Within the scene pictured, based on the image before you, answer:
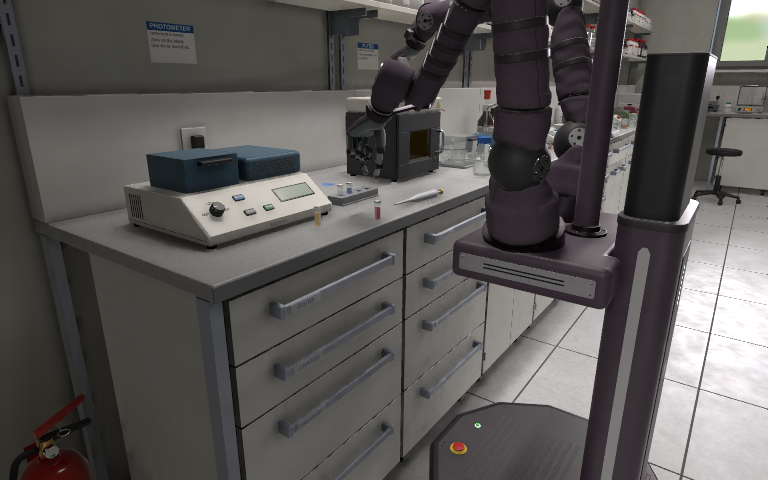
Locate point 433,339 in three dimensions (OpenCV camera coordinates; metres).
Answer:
(0.161, 0.324, 1.619)

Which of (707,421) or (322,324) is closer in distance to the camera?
(322,324)

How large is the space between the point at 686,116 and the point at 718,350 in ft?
6.717

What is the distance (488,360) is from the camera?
81.80 inches

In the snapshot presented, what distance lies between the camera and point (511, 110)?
871 millimetres

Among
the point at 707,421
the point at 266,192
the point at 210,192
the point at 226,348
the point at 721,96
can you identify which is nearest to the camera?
the point at 226,348

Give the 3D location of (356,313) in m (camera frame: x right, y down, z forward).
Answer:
(-0.069, 0.184, 1.240)

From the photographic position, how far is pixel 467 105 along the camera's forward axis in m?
2.881

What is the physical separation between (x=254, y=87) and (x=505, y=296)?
1.293 m

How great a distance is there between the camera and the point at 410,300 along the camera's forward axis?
1.450 m

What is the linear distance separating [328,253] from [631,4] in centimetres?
649.6

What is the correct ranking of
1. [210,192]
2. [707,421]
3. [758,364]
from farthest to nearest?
[758,364], [707,421], [210,192]

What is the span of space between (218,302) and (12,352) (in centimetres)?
80.7

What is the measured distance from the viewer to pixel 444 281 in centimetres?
160.8

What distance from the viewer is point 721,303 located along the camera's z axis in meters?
2.909

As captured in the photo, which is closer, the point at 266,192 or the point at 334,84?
the point at 266,192

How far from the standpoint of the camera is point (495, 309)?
2.036 metres

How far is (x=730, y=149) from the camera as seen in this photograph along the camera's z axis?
5.252 meters

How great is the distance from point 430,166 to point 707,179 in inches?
241.85

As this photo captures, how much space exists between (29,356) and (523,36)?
141.9 cm

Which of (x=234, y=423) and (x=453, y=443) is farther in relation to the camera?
(x=453, y=443)

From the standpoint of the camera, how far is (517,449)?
1.385 m

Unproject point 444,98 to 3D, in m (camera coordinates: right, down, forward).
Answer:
(0.323, -0.756, 2.655)
